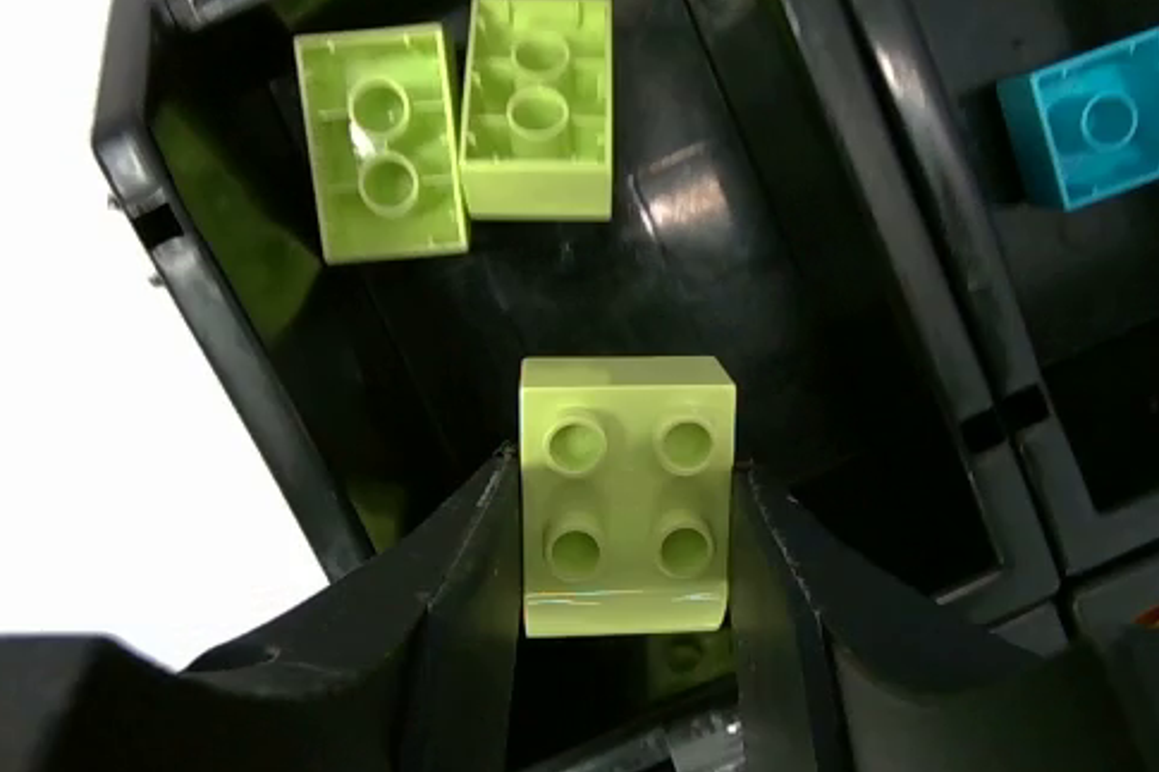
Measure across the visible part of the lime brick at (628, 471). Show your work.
Actual size ≈ 4.2 cm
Endpoints: (628, 359), (628, 632)
Apparent size = 632 - 359 = 273 px
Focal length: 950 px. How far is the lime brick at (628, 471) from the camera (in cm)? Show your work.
Distance from the camera = focal length · actual size / apparent size = 950 · 4.2 / 273 = 14.6 cm
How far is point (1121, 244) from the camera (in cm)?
23.7
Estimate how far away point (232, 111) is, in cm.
18.9
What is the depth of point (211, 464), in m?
0.238
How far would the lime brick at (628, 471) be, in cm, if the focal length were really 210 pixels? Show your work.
Distance from the camera = focal length · actual size / apparent size = 210 · 4.2 / 273 = 3.2 cm
